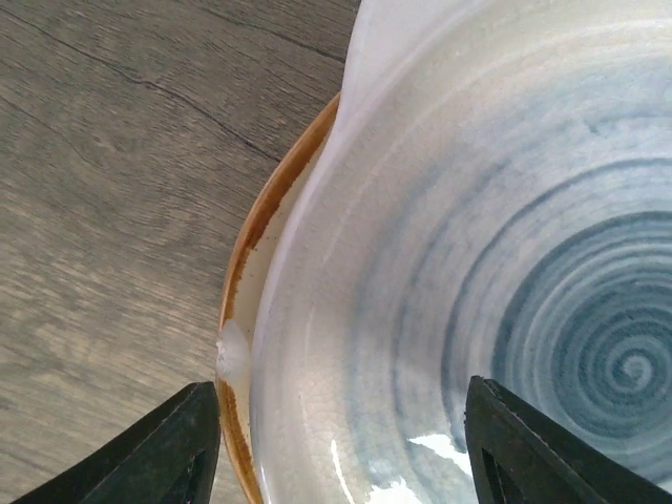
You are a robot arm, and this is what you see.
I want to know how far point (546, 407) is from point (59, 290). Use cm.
A string stretched from point (546, 407) to point (59, 290) would measure 14.0cm.
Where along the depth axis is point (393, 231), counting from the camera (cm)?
In camera coordinates, point (393, 231) has a depth of 9.5cm.
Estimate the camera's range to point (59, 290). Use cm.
From the viewpoint of this photo, point (59, 290) is 12.1cm away.
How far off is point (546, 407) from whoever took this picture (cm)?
The camera sees point (546, 407) at a depth of 10.4cm.
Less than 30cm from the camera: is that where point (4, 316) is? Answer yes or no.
Yes
